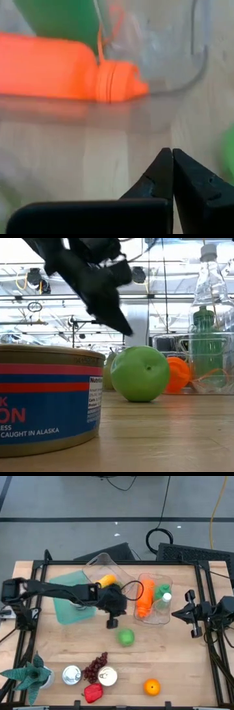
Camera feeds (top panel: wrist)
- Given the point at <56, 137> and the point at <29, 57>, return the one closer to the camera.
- The point at <29, 57>.
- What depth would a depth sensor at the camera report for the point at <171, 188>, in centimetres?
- 6.4 cm.
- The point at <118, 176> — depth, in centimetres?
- 21.8 cm.
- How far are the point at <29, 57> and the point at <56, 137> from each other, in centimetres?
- 9.1 cm.
